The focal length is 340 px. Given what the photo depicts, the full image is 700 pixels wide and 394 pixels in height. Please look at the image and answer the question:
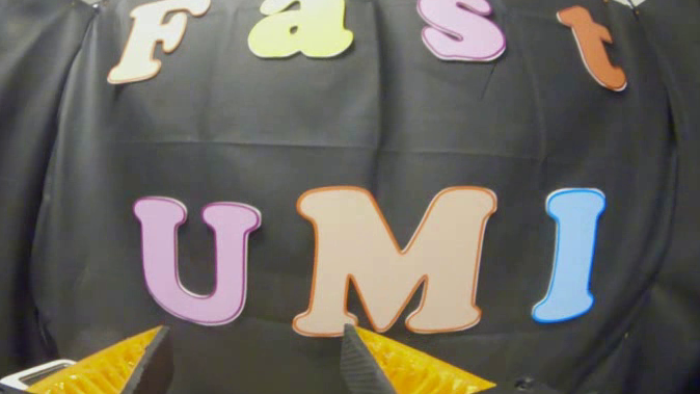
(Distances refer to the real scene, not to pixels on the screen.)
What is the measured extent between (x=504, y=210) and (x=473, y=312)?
0.22m

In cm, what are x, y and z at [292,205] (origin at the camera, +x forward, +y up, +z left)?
(60.9, -1.7, 10.3)

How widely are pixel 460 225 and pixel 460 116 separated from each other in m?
0.23

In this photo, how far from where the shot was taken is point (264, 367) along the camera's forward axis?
0.59 meters

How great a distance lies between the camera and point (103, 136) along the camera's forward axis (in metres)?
0.67

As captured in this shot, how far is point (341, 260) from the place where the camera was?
59.1 cm

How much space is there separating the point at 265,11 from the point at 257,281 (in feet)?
2.24

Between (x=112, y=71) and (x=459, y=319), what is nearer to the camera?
(x=459, y=319)

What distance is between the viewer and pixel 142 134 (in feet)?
2.17

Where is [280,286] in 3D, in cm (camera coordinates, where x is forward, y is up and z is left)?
(60.2, -19.1, 12.2)

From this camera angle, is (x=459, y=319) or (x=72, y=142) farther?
(x=72, y=142)

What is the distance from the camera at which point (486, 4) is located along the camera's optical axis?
63.3 cm

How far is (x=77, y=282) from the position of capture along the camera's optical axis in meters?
0.64

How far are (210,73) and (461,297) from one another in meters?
0.73

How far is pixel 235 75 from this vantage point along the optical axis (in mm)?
651

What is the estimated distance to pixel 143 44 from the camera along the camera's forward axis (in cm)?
69.3

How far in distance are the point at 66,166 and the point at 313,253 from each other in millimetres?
702

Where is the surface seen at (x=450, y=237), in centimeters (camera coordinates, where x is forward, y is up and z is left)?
(58.4, -8.0, -18.1)

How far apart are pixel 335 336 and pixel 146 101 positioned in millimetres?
723

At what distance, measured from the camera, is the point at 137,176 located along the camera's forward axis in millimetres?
652
